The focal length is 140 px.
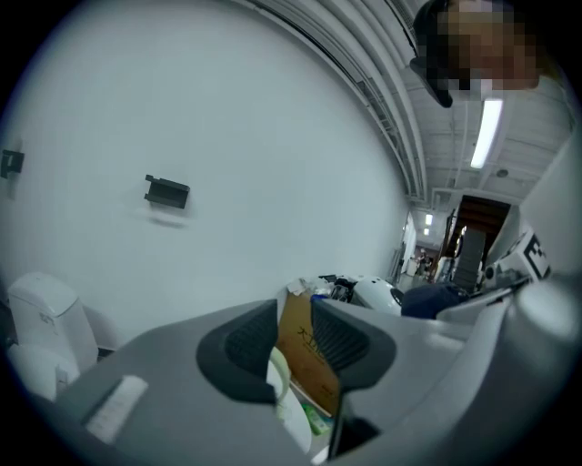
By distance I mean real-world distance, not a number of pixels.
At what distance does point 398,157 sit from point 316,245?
6.873ft

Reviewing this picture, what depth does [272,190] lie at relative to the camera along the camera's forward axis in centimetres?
76.3

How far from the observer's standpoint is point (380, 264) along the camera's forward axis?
2.35 m

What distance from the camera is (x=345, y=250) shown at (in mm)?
1373

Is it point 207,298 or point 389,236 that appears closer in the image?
point 207,298

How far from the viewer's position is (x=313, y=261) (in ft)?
3.58

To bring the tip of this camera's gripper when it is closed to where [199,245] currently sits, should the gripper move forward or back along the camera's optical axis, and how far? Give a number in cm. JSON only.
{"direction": "forward", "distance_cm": 47.5}

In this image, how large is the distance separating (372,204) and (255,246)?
1.54 meters

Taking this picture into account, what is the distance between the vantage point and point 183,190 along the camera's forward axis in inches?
17.53

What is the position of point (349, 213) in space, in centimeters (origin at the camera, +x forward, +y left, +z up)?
(129.2, -55.1, 19.7)

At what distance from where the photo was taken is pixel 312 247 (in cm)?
105.0

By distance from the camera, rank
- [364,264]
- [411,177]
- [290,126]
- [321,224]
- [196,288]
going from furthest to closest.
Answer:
1. [411,177]
2. [364,264]
3. [321,224]
4. [290,126]
5. [196,288]

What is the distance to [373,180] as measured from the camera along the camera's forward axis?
1.53 metres

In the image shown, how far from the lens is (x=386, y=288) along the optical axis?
2.368 feet

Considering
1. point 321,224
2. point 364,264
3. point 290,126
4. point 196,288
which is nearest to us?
point 196,288

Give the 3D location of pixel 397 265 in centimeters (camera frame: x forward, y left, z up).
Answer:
(300.5, -269.1, -83.4)

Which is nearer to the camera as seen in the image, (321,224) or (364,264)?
(321,224)

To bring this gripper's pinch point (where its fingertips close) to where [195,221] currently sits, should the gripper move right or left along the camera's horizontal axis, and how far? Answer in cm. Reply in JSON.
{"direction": "left", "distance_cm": 46.8}

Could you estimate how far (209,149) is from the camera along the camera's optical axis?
52.3 cm

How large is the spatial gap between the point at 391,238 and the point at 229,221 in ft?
9.78

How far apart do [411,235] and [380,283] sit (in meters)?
4.78

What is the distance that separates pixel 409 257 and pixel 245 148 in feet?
19.61

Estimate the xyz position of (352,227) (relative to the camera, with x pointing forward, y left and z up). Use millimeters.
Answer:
(1373, -614, 65)

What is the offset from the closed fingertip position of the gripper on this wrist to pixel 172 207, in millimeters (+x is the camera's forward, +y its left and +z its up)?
(371, 545, 169)

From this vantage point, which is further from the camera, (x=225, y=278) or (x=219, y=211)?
(x=225, y=278)

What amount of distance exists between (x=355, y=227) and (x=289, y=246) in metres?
0.86

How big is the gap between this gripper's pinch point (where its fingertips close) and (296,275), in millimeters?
935
